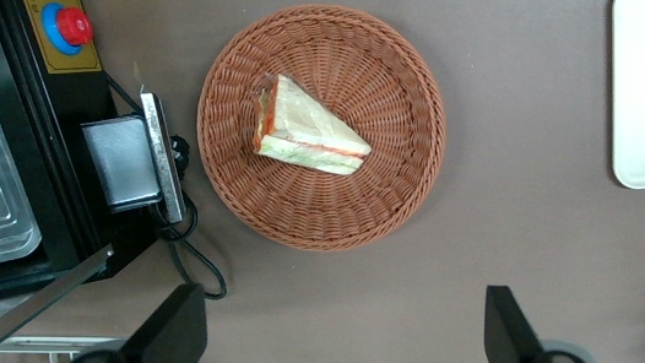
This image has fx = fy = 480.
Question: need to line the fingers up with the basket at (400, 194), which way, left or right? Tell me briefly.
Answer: Going by the photo, right.

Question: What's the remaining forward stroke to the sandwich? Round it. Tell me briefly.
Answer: Still 35 cm.

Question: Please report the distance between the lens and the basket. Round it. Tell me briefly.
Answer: The camera is 59 cm from the basket.

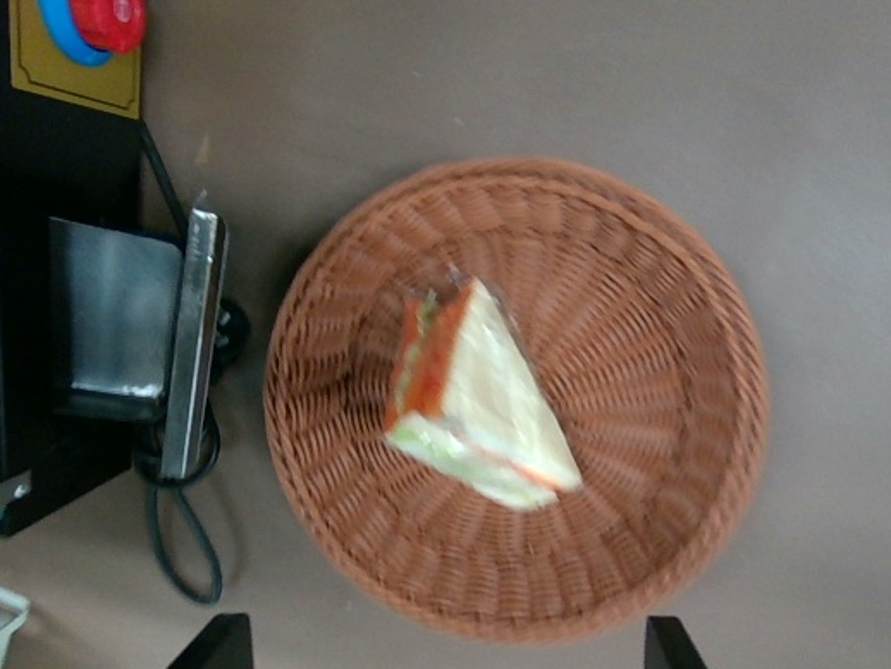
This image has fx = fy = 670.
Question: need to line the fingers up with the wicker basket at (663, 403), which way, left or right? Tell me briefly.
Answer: Going by the photo, right.

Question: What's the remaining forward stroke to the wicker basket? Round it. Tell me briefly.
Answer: Still 26 cm.

